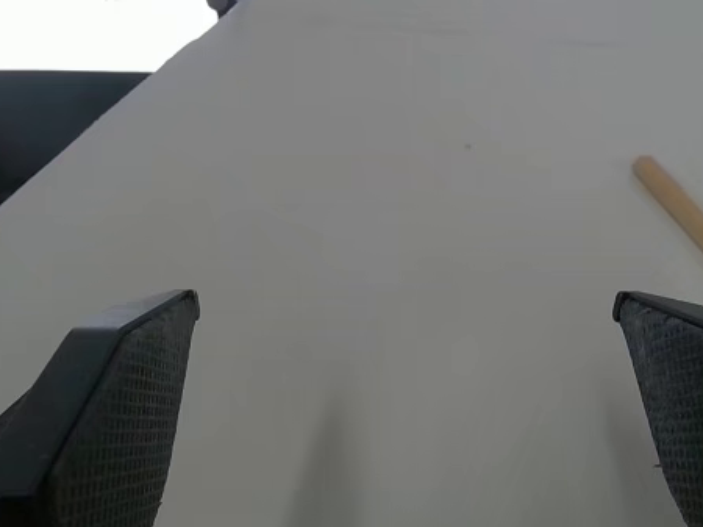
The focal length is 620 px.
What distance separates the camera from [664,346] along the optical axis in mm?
89

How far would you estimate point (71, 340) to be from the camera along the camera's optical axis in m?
0.07

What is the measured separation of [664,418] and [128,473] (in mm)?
73

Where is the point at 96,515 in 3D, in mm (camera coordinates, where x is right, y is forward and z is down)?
(-27, 65, 27)

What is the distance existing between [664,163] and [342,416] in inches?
6.23

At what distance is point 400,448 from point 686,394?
82mm

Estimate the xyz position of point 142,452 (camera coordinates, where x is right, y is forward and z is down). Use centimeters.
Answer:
(-2.6, 7.7, 2.4)

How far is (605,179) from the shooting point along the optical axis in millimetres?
225

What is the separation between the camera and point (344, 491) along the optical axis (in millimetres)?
145

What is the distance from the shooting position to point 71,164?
273 millimetres

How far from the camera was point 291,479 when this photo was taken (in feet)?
0.48

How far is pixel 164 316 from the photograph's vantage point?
88mm

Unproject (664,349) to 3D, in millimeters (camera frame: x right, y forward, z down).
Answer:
(45, 89, 12)

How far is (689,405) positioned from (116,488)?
0.237 feet

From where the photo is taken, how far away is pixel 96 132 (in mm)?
291

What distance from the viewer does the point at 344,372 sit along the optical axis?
0.17 metres
